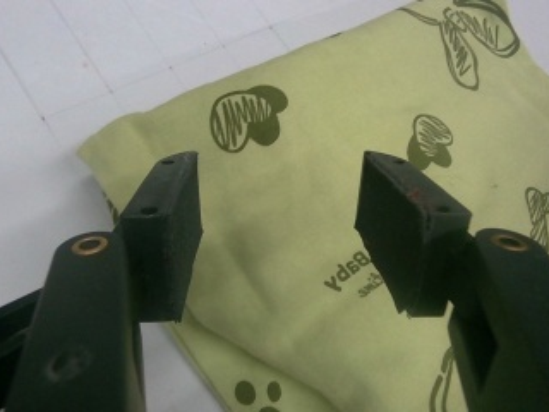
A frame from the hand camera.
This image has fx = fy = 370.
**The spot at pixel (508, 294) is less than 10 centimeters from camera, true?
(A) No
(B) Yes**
(B)

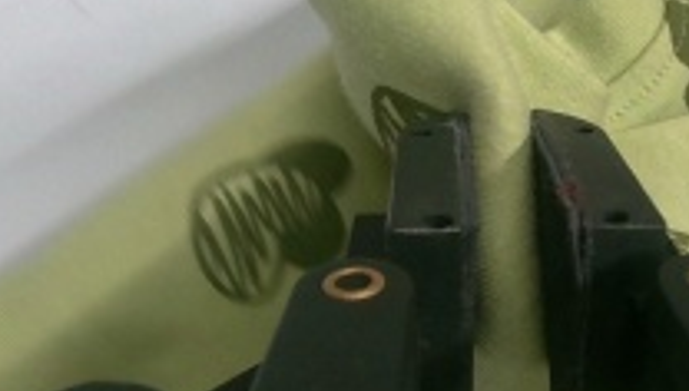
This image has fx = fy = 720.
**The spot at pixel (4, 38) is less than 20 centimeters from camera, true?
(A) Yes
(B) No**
(A)

